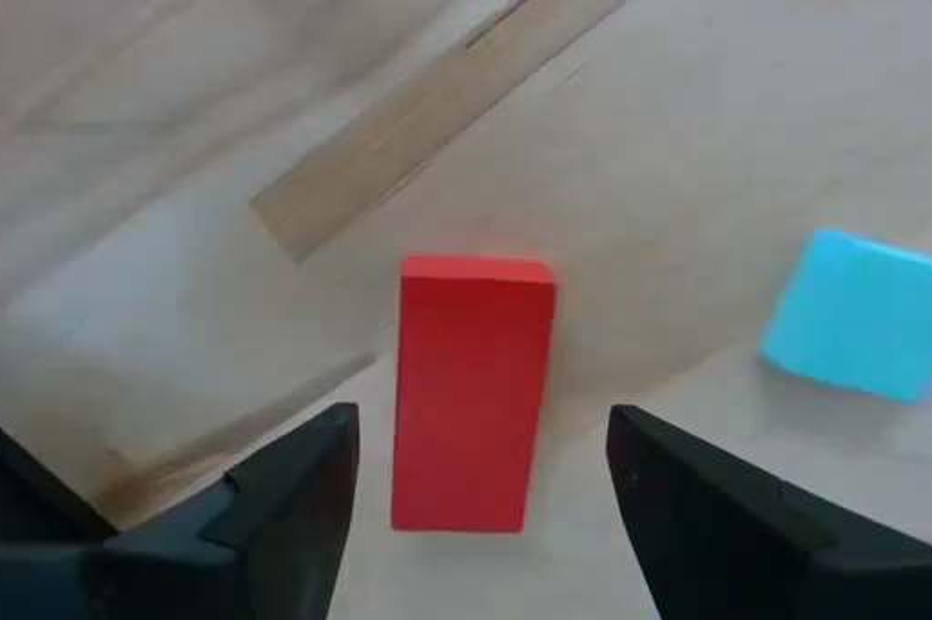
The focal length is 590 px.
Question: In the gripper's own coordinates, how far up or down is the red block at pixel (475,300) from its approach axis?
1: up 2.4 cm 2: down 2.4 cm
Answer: 1

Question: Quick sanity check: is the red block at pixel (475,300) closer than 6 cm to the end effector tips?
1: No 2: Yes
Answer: 2

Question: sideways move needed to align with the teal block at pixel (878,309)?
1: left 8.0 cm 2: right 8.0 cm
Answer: 2

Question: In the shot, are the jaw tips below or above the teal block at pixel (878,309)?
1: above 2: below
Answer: 2

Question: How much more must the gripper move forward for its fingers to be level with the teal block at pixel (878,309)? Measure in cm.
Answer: 1.7 cm

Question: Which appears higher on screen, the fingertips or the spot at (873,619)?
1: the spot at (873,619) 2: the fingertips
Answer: 2

